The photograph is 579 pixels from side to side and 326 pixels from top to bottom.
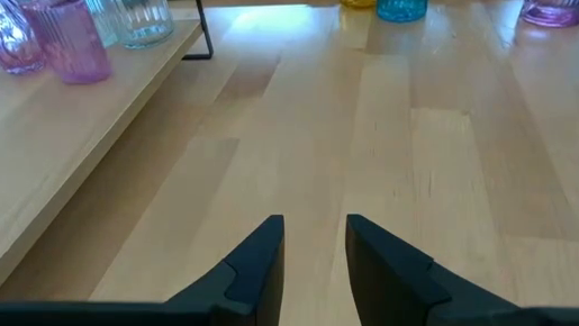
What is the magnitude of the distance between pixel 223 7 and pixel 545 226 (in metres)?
0.508

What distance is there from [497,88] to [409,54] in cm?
9.8

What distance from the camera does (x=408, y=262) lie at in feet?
0.244

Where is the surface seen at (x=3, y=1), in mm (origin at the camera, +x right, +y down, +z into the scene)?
(-255, -144, 316)

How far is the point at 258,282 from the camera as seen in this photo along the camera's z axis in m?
0.065

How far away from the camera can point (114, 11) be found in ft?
1.145

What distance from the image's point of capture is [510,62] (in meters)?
0.362

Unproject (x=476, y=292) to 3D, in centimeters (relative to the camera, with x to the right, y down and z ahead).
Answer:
(3.2, 2.2, 6.3)

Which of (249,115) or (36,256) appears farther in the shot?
(249,115)

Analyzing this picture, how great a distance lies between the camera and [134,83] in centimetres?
31.7

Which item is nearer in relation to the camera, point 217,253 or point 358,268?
point 358,268

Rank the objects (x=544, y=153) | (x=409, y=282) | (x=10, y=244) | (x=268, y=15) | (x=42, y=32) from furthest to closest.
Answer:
(x=268, y=15) > (x=42, y=32) > (x=544, y=153) > (x=10, y=244) > (x=409, y=282)

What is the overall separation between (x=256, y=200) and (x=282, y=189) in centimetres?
2.1

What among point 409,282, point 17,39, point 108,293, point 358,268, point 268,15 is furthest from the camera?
point 268,15

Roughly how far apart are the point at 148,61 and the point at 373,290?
33.1 centimetres

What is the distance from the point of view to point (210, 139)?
31.8 cm

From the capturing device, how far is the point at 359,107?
332mm

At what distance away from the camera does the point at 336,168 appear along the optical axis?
27.8 cm

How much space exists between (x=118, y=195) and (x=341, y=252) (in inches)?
6.92

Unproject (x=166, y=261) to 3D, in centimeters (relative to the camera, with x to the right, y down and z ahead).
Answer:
(-7.8, 6.3, 23.0)

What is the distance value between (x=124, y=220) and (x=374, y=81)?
0.258m

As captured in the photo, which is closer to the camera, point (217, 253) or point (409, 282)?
point (409, 282)

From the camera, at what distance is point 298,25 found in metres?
0.480
